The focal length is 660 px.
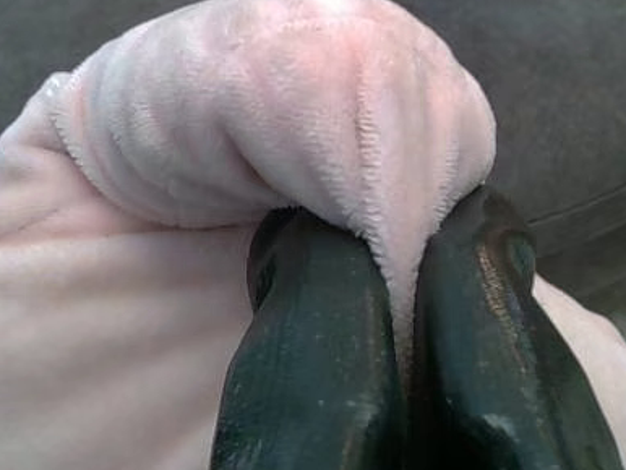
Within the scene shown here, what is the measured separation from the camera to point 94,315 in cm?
11.7

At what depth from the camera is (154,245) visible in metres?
0.116

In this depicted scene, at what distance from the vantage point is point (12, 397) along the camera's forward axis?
11.7cm

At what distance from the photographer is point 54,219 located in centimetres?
12.1

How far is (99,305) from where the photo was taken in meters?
0.117

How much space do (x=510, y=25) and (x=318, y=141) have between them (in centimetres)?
65.9

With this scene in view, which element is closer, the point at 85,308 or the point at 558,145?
the point at 85,308

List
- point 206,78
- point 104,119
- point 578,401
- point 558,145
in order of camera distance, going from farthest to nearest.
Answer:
point 558,145, point 104,119, point 206,78, point 578,401

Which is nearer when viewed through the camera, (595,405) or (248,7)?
(595,405)

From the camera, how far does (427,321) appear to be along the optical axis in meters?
0.066

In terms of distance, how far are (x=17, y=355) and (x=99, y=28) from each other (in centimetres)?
43.8

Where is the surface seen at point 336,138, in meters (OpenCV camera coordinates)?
(0.003, -0.011, 0.072)

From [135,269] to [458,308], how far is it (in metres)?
0.069

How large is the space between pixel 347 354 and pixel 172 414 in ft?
0.204

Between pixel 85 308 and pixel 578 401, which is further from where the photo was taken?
pixel 85 308

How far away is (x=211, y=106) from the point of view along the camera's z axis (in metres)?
0.080

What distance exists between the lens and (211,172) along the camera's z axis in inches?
3.42

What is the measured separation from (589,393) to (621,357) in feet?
0.328

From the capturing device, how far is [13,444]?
0.382ft

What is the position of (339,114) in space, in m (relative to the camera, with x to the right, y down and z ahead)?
(0.003, -0.014, 0.073)

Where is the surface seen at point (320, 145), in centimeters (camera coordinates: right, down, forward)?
(0.1, -1.0, 7.2)

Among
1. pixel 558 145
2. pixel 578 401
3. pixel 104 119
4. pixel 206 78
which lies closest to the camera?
pixel 578 401

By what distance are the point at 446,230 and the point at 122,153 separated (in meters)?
0.055
